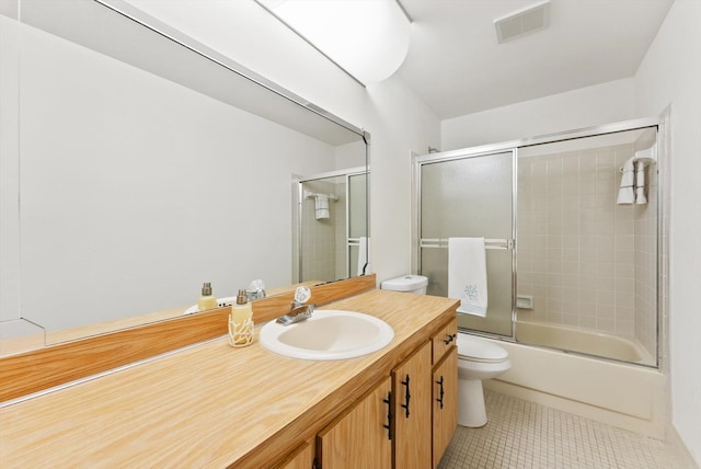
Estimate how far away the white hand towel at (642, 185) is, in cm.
188.5
